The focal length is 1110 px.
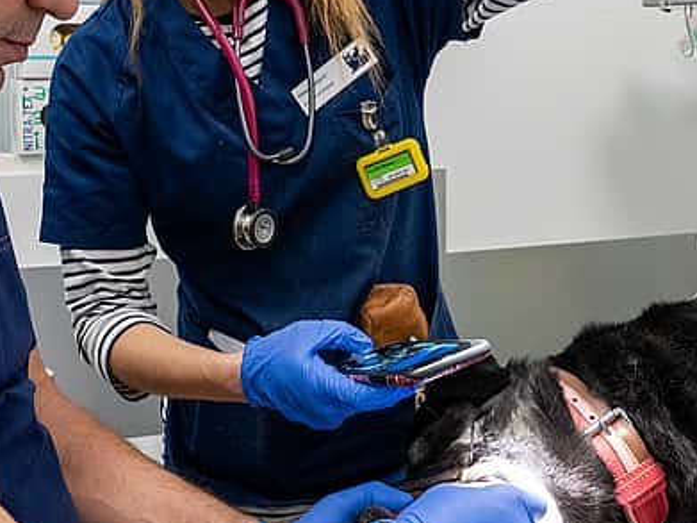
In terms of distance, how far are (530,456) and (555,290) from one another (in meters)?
1.49

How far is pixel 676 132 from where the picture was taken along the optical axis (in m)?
2.84

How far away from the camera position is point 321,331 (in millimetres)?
1252

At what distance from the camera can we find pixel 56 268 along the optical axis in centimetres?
231

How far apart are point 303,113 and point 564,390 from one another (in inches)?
18.4

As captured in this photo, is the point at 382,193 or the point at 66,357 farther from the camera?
the point at 66,357

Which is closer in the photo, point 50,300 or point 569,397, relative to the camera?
point 569,397

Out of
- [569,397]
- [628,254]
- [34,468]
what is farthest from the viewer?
[628,254]

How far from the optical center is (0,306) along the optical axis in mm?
1085

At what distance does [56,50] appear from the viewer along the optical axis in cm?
234

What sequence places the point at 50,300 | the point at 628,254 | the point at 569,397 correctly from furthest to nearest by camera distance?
the point at 628,254
the point at 50,300
the point at 569,397

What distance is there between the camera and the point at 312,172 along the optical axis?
1.40 metres

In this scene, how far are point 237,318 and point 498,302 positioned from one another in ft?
4.27

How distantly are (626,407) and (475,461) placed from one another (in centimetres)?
20

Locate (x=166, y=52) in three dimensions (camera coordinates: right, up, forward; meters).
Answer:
(-0.23, 0.26, 1.39)

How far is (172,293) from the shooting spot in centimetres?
237

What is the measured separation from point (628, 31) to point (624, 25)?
0.06 ft

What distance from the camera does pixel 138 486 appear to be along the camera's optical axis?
4.23ft

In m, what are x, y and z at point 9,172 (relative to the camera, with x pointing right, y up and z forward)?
(-0.68, 0.18, 2.29)

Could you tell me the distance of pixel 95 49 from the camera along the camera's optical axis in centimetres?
140

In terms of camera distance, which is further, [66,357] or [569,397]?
[66,357]

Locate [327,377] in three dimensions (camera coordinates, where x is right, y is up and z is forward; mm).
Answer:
(-21, -120, 1190)

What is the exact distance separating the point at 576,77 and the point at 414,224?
1340 millimetres
